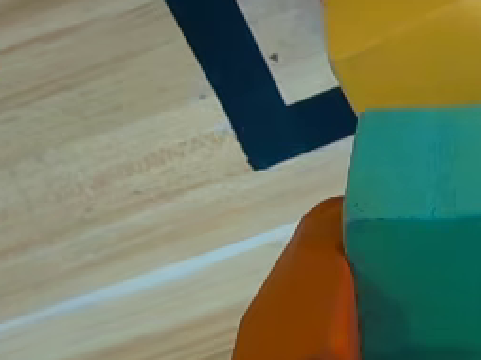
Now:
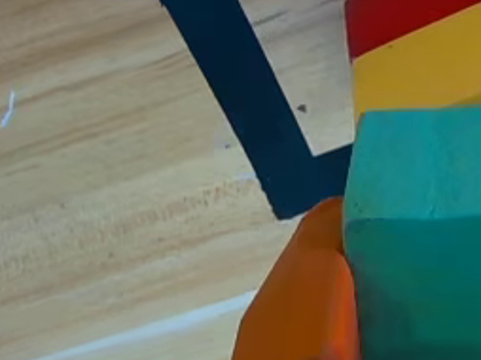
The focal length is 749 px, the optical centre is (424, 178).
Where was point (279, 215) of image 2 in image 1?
[254, 165]
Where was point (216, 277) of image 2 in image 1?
[194, 230]
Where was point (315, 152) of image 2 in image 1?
[288, 101]
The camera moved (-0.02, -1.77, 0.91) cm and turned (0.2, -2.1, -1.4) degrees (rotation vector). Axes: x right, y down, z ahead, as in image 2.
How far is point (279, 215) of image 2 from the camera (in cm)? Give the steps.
In image 1: (254, 165)
Lens distortion: small
Without the rotation = (254, 165) rotated by (-0.2, 2.1, 1.4) degrees = (283, 164)
Parallax in y = 164 - 215 = -51 px
Pixels from centre = 164 - 178 = -14 px
Depth = (focal length * move down - pixels from centre * move ahead) / parallax = (749 * (-1.77) - (-14) * 0.91) / (-51) = (-1325.73 - (-12.74)) / (-51) = -1312.99 / (-51) = 25.7 cm
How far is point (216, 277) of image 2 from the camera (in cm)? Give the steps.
In image 1: (194, 230)
Lens distortion: small
Without the rotation = (194, 230) rotated by (-0.2, 2.1, 1.4) degrees = (222, 227)
Parallax in y = 227 - 277 = -50 px
Pixels from centre = 227 - 178 = 49 px
Depth = (focal length * move down - pixels from centre * move ahead) / parallax = (749 * (-1.77) - 49 * 0.91) / (-50) = (-1325.73 - 44.59) / (-50) = -1370.32 / (-50) = 27.4 cm
